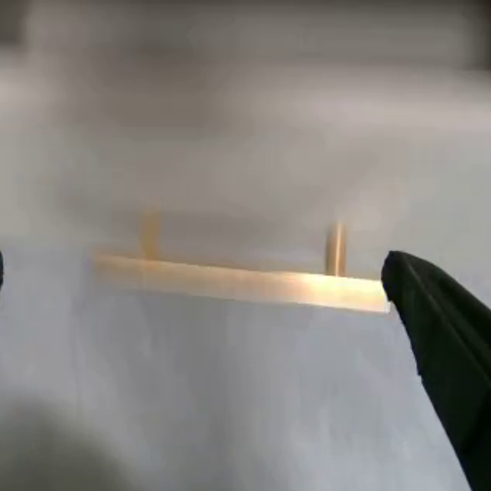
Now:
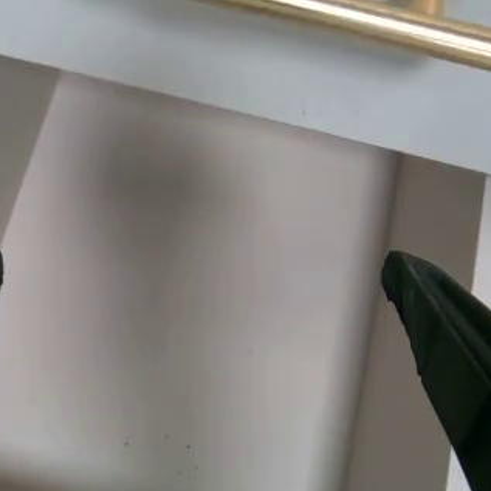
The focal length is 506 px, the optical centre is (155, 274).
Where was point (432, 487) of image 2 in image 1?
out of view
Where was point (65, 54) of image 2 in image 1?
out of view
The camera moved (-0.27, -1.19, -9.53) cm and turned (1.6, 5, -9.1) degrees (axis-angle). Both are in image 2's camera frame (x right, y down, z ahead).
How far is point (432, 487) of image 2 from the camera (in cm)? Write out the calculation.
In image 1: out of view, so can't triangulate
Estimated depth ≈ 28.8 cm
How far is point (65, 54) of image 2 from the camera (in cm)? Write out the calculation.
In image 1: out of view, so can't triangulate
Estimated depth ≈ 25.0 cm
